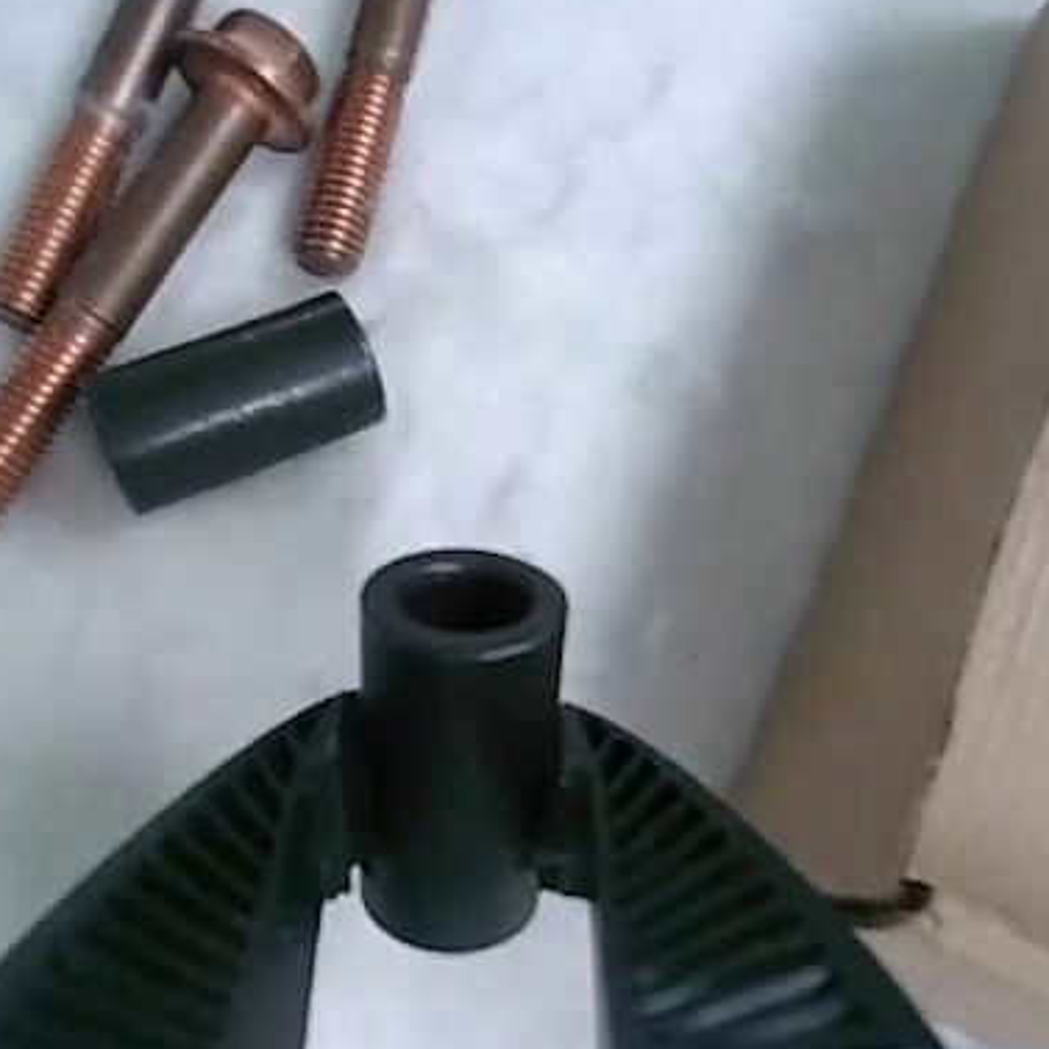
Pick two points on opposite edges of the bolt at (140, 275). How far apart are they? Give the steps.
Physical size ≈ 6.9 cm
Edge pixels: (21, 488), (279, 27)
Size in pixels = √((279 − 21)² + (488 − 27)²) = 528 px
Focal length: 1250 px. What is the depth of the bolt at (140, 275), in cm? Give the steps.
Depth = focal length × physical size / size in pixels = 1250 × 6.9 / 528 = 16.3 cm
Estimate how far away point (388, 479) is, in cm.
17.2
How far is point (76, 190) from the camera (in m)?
0.165
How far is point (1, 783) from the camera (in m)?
0.154
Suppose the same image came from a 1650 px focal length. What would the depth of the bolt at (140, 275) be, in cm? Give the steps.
Depth = focal length × physical size / size in pixels = 1650 × 6.9 / 528 = 21.6 cm
